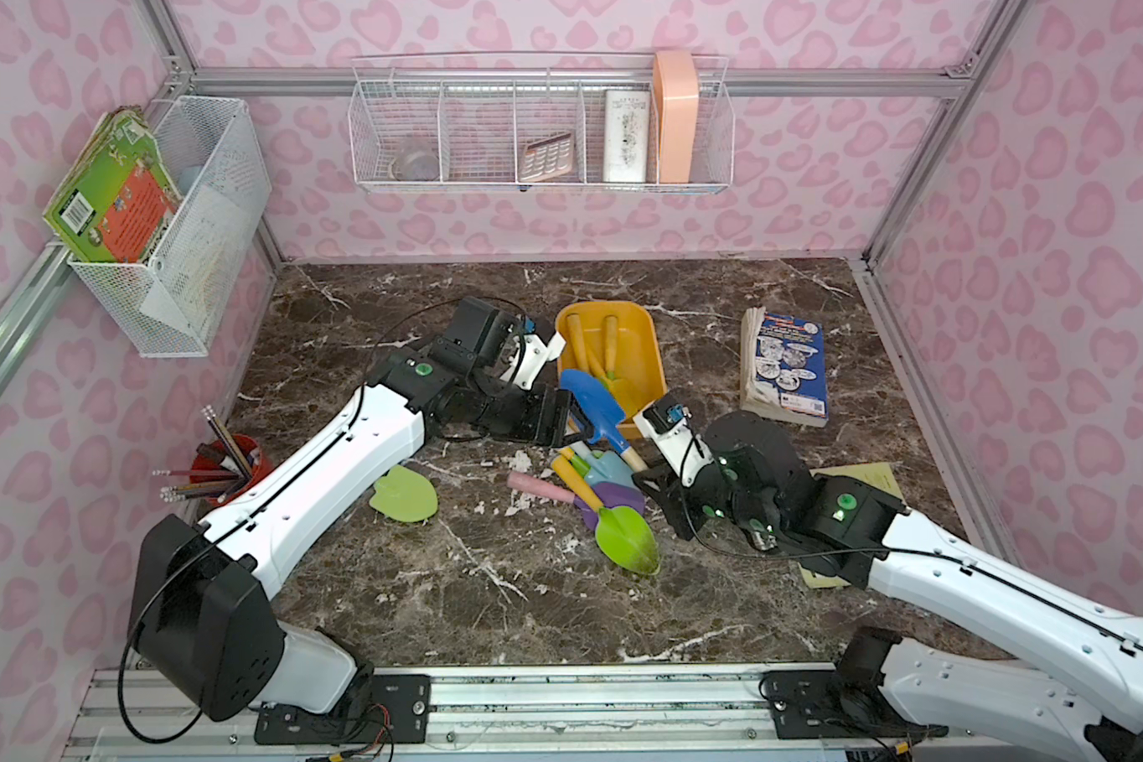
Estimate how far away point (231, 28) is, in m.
0.926
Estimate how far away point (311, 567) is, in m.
0.864
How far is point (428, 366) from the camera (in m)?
0.580
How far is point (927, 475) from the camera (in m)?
0.940
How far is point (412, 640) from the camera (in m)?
0.804
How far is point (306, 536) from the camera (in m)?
0.465
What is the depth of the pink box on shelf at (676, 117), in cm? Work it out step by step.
True span ≈ 18.5 cm
Opposite edges: (674, 50), (679, 184)
Apparent span = √((679 − 674)² + (184 − 50)²) = 134 px
Focal length ≈ 630 px
Depth = focal length × true span ÷ apparent span = 630 × 18.5 ÷ 134 = 87.0 cm
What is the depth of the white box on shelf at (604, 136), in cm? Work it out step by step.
True span ≈ 13.7 cm
Opposite edges: (604, 183), (605, 90)
Apparent span = √((605 − 604)² + (183 − 90)²) = 93 px
Depth = focal length × true span ÷ apparent span = 630 × 13.7 ÷ 93 = 92.8 cm
